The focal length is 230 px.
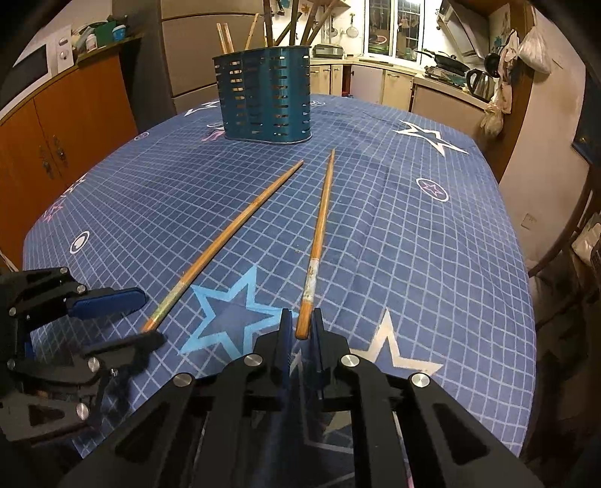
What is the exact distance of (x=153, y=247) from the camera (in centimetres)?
17.4

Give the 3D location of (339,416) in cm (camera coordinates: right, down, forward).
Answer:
(2.0, 8.1, 9.5)

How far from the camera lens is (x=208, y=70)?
660mm

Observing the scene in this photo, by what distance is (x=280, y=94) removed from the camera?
23.7 centimetres

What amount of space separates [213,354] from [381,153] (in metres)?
0.294

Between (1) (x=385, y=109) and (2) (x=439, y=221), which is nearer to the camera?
(2) (x=439, y=221)

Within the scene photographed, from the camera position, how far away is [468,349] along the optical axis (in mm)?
110

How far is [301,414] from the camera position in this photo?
9.6cm

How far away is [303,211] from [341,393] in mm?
151

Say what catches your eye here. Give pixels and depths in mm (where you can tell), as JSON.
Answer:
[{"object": "teal slotted utensil holder", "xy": [267, 101], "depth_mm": 249}, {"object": "kettle", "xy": [479, 83]}]

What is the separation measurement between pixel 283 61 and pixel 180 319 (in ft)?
0.935

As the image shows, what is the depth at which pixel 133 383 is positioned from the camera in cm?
9.9

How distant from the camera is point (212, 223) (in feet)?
0.619

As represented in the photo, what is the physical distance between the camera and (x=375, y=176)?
0.762 ft

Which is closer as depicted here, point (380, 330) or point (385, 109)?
point (380, 330)

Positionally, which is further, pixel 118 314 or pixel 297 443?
pixel 118 314

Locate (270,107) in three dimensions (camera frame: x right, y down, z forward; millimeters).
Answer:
(-38, -192, 255)
